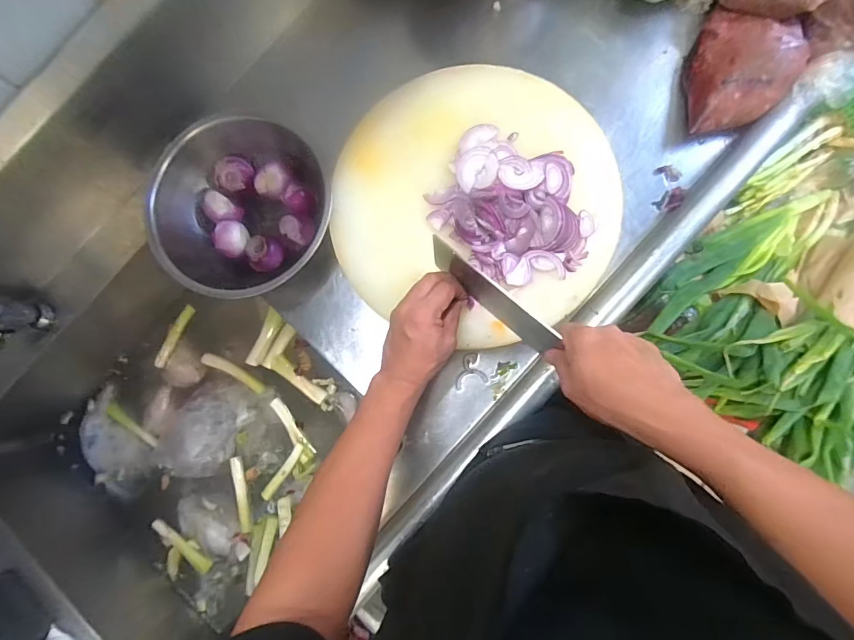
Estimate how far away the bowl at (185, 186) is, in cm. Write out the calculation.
Opposite edges: (146, 207), (330, 207)
Physical size ≈ 25.9 cm
Size in pixels = 330 - 146 = 184 px
Focal length ≈ 420 px
Distance = focal length * physical size / size in pixels = 420 * 25.9 / 184 = 59.1 cm
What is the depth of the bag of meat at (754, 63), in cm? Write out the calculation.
Opposite edges: (717, 7), (717, 133)
Physical size ≈ 16.6 cm
Size in pixels = 133 - 7 = 126 px
Distance = focal length * physical size / size in pixels = 420 * 16.6 / 126 = 55.3 cm
